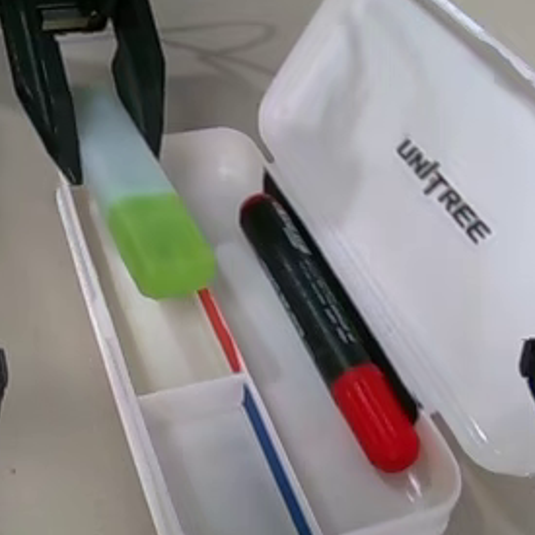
**Question:** Set the gripper width for the bright green cap: how wide is it, in millimetres?
**Answer:** Approximately 27 millimetres

**Question:** Need the bright green cap's length. Measure in millimetres.
**Answer:** Approximately 40 millimetres

**Question:** Distance of the bright green cap from the lens, in millimetres?
**Answer:** Approximately 260 millimetres

